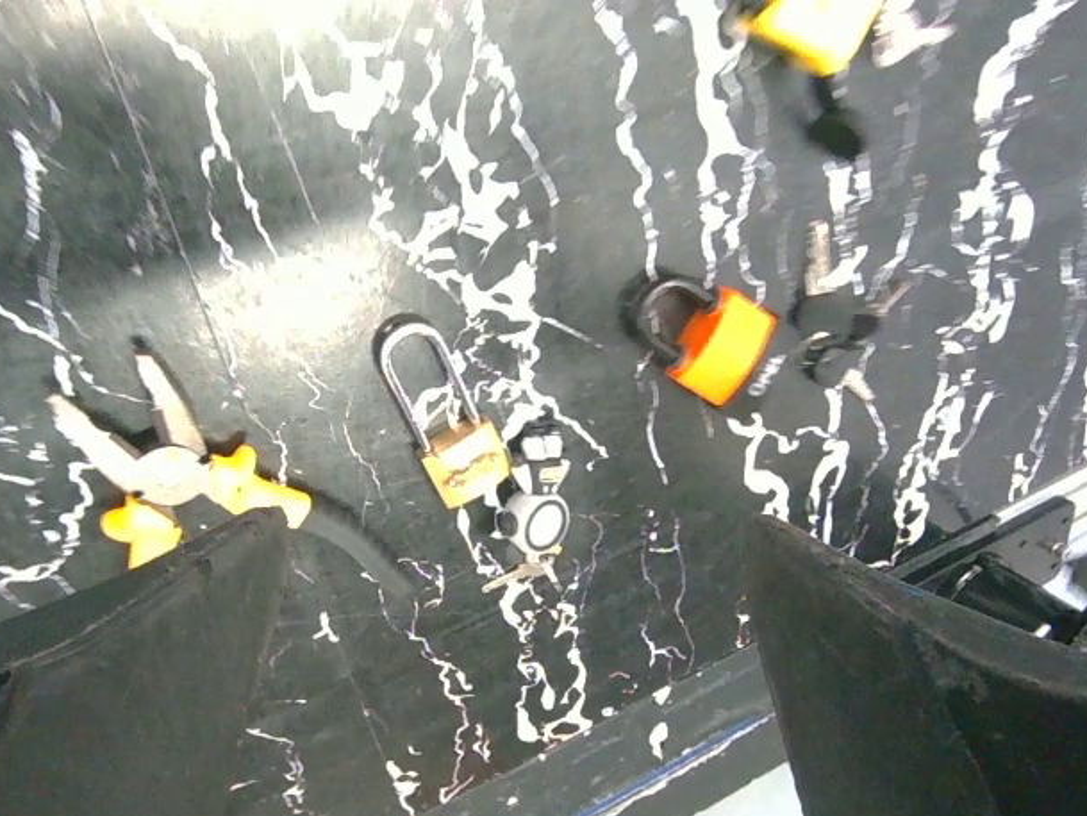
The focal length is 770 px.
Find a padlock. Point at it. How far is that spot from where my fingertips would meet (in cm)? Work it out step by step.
Where the fingertips would meet: pixel (510, 528), depth: about 14.9 cm
Padlock: pixel (466, 459), depth: about 29.8 cm
Forward = object depth - fingertip depth = 29.8 - 14.9 = 14.9 cm
Right of the fingertips: about -1.9 cm
Down from the fingertips: about -0.9 cm
Total distance = sqrt(forward^2 + right^2 + down^2) = sqrt(14.9^2 + (-1.9)^2 + (-0.9)^2) = 15.0 cm
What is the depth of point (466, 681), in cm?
35.1
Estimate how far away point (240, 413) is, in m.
0.257
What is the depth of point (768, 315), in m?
0.314
